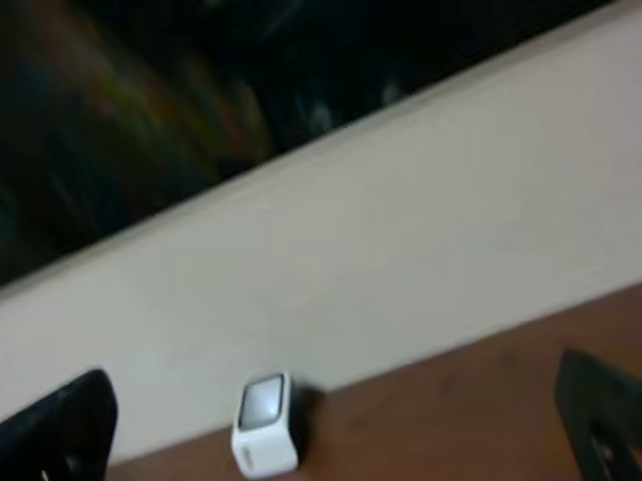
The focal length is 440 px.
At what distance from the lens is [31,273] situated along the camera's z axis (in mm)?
759

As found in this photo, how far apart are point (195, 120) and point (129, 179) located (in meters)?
0.150

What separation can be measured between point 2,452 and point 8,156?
80.9 centimetres

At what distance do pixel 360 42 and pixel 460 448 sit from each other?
531 mm

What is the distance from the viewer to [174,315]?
69.6 cm

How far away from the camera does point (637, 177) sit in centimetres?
58.2

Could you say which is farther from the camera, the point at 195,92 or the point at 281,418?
the point at 195,92

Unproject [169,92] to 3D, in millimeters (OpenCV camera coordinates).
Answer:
(-227, -221, 647)

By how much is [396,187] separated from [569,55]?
271 millimetres

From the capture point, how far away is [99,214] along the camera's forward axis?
2.347 ft

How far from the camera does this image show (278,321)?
2.220 ft

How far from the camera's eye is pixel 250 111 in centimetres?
64.1

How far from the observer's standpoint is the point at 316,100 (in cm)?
62.6

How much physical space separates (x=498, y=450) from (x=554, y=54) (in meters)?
0.482

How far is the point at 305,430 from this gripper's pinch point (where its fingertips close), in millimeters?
593

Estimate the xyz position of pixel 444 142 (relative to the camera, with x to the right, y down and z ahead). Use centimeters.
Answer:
(16.6, -13.2, 58.1)

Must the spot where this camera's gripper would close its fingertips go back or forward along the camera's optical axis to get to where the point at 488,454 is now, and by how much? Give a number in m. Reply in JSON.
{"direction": "forward", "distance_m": 0.368}

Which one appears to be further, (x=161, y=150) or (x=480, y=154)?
(x=161, y=150)

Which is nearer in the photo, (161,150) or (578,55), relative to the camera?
(578,55)

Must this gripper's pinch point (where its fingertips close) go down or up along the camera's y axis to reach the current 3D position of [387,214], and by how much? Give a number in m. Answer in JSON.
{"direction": "up", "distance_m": 0.071}

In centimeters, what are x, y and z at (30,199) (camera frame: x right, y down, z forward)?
(-48.7, -6.8, 72.2)

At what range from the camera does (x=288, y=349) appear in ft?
2.261

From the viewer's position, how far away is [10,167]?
0.710 meters

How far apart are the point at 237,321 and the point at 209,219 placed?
6.60 inches

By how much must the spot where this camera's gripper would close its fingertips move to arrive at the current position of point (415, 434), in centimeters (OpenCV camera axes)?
(11.6, 20.6, 43.9)
